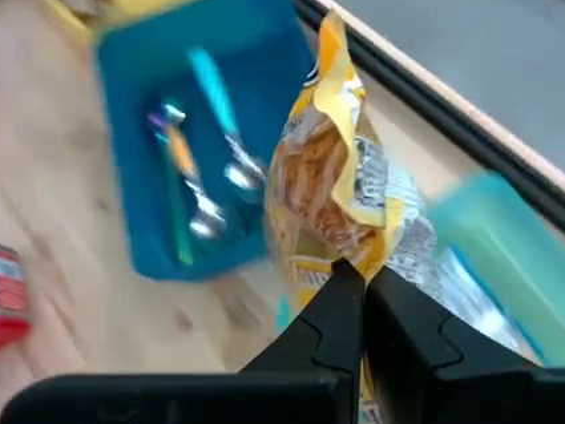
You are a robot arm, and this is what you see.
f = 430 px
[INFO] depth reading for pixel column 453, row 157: 15 inches
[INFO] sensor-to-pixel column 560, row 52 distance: 52 inches
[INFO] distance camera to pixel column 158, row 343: 15 inches
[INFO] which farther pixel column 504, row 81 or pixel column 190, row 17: pixel column 504, row 81
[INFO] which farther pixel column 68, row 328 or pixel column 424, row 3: pixel column 424, row 3
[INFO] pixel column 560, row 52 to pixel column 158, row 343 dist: 60 inches
